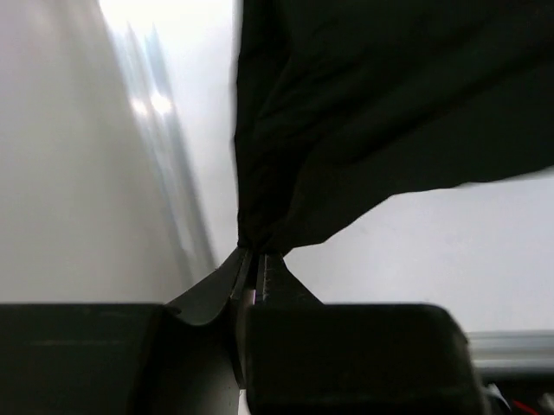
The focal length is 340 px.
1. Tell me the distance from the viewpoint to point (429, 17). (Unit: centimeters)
20.5cm.
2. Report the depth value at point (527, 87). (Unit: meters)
0.214m.
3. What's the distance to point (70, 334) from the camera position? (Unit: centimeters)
3.2cm.
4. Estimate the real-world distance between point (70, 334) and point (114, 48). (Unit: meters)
0.314m.
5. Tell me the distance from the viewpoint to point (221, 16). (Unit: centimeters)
26.3cm.
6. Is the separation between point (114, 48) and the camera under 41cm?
Yes.
